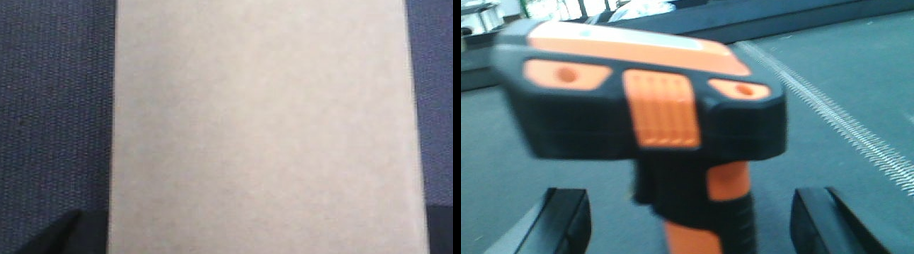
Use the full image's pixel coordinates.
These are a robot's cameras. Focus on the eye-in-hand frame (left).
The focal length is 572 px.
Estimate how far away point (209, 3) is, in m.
0.09
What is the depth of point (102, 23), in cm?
22.7
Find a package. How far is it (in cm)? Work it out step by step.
Pixel: (263, 108)
Edge pixels: (114, 106), (415, 106)
Apparent span = 415 - 114 = 301 px
Physical span ≈ 4.7 cm
Depth = focal length × physical span / apparent span = 572 × 4.7 / 301 = 8.9 cm
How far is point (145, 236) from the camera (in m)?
0.08
